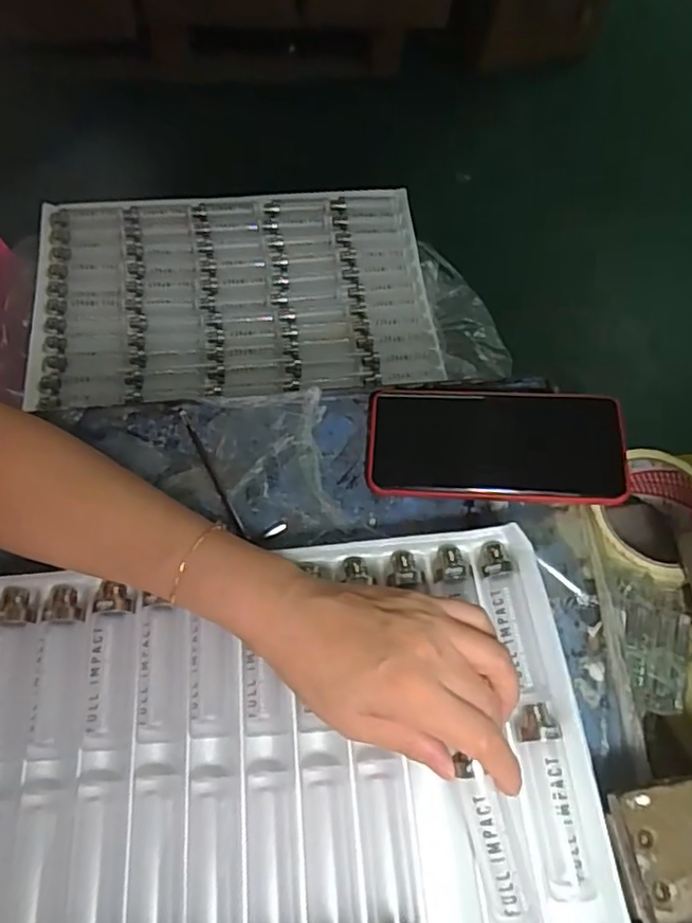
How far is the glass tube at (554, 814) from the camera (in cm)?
31.2
